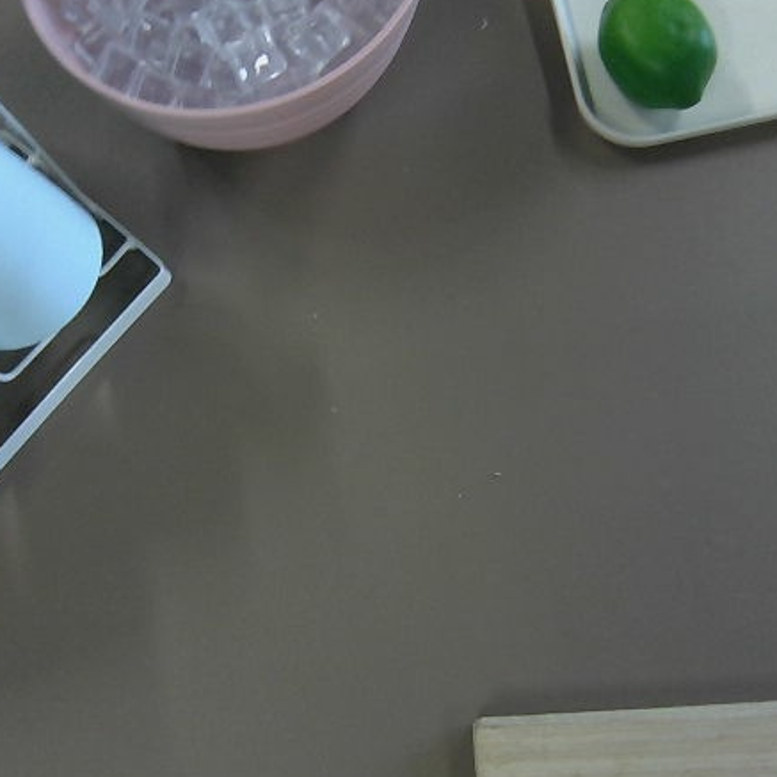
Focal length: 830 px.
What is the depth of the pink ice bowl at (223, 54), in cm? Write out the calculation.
True size: about 15.5 cm
Edges: (59, 62), (388, 62)
Size in the image = 388 - 59 = 329 px
Distance = focal length * true size / size in the image = 830 * 15.5 / 329 = 39.1 cm
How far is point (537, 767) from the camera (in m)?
0.376
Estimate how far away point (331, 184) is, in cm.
46.3
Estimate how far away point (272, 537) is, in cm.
42.5
